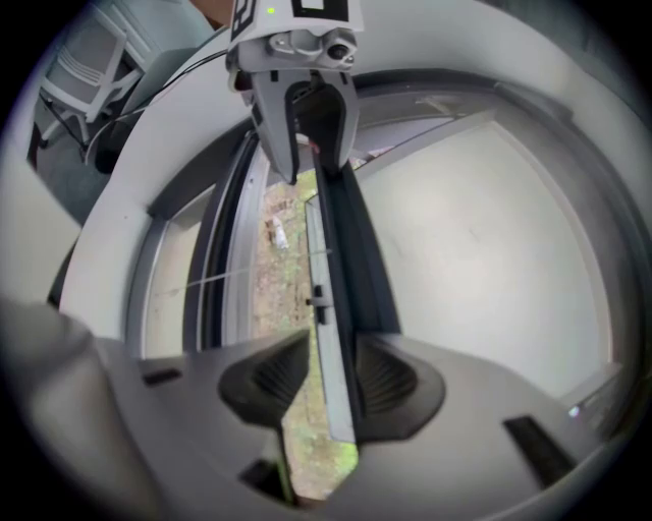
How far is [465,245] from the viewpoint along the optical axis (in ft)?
0.934

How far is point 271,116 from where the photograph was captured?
90 mm

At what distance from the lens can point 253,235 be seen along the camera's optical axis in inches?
12.46

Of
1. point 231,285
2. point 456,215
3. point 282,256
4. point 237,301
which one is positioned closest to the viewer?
point 231,285

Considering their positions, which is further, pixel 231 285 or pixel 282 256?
pixel 282 256

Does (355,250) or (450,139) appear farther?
(450,139)

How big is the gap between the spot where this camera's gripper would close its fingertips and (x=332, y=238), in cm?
7.1

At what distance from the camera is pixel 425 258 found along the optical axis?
33.4 centimetres

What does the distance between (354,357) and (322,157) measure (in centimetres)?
19.6

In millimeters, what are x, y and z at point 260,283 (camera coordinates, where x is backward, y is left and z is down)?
(-1603, 767, 313)

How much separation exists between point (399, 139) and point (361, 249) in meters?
0.543

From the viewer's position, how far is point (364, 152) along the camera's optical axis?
0.434m

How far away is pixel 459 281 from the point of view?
0.903 feet

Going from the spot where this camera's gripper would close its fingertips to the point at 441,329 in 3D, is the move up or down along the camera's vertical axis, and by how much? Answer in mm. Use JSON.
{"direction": "down", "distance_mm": 108}

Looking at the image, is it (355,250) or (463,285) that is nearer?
(355,250)

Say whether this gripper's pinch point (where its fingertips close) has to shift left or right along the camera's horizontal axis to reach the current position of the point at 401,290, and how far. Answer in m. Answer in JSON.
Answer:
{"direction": "right", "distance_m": 0.183}

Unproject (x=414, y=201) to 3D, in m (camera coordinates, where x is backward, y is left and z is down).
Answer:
(-0.383, -0.235, -0.148)

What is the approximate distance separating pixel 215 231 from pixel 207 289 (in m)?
0.087

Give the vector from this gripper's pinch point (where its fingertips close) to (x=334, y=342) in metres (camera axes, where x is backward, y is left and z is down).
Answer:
(-0.294, -0.022, 0.194)

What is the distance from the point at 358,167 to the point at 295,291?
1.506 m

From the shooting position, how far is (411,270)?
347 millimetres

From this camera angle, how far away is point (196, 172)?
0.409 metres

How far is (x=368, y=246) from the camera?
12.1cm

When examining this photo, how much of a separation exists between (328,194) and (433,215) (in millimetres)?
336

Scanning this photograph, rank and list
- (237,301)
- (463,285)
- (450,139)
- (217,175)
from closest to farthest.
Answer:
(237,301) → (463,285) → (450,139) → (217,175)

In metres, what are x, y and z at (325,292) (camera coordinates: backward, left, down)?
(-0.442, 0.011, 0.110)

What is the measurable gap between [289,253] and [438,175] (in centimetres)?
176.0
